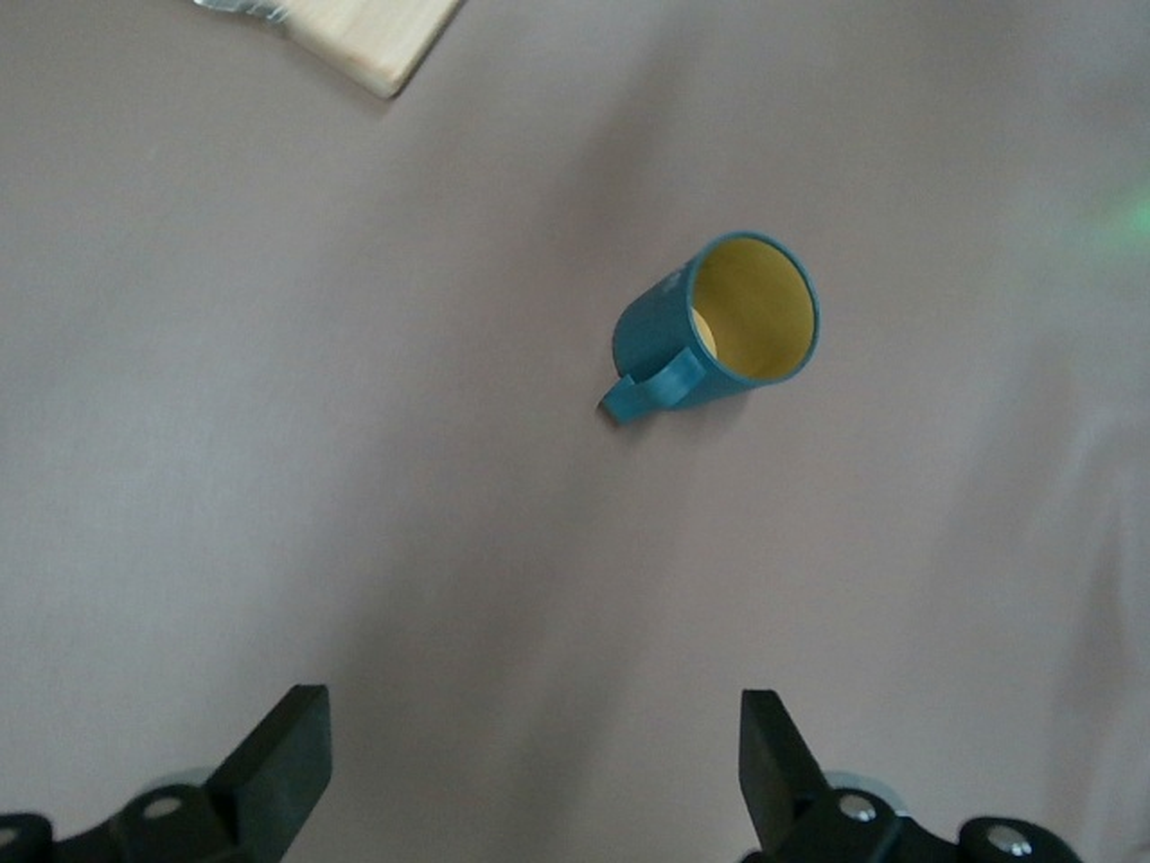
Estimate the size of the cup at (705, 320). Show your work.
Physical size ≈ 11.4 cm
Edge pixels: (612, 347), (813, 291)
Apparent size = √((813 - 612)² + (347 - 291)²) = 209 px
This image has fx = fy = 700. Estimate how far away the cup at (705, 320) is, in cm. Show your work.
Depth = focal length × physical size / apparent size = 700 × 11.4 / 209 = 38.2 cm
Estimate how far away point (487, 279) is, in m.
0.395
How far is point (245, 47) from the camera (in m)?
0.361
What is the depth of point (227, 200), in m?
0.348
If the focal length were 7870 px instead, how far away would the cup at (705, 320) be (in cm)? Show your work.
Depth = focal length × physical size / apparent size = 7870 × 11.4 / 209 = 429.3 cm
